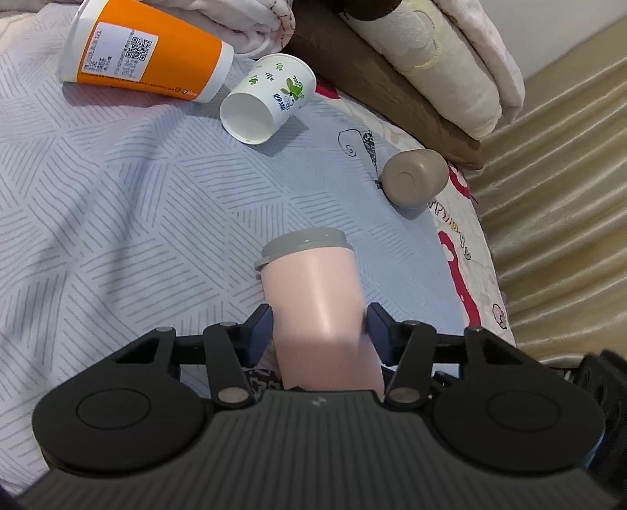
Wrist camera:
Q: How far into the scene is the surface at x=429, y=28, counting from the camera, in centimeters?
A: approximately 38.1 centimeters
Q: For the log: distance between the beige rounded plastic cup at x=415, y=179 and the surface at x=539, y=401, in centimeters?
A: approximately 33.2 centimeters
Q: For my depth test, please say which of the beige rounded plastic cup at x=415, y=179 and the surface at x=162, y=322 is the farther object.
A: the beige rounded plastic cup at x=415, y=179
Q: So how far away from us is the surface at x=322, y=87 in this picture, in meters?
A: approximately 0.459 meters
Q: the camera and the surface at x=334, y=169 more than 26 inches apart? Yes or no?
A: no
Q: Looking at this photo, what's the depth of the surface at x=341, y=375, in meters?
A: approximately 0.139 meters
